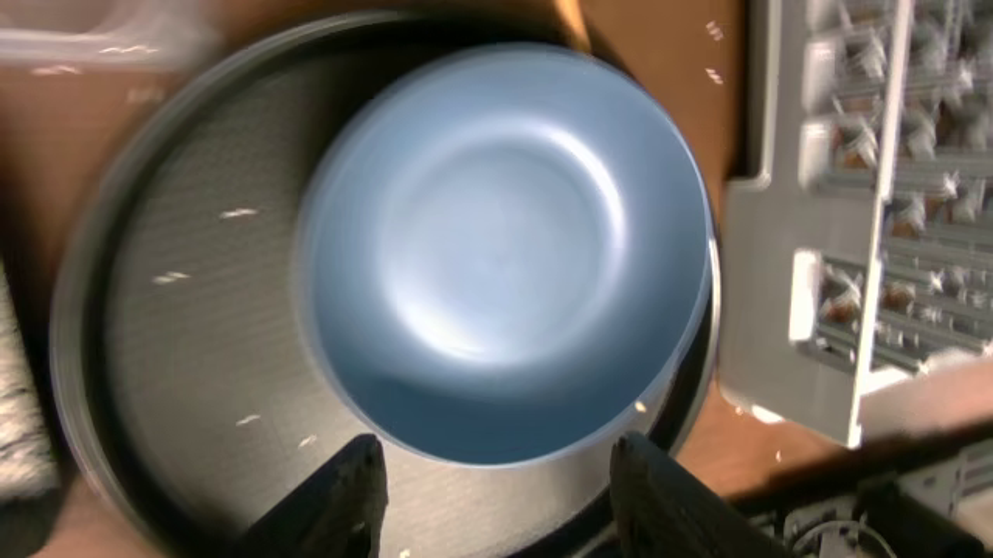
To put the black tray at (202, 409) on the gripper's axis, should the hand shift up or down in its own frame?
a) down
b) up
a
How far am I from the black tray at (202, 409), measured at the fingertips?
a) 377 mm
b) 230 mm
b
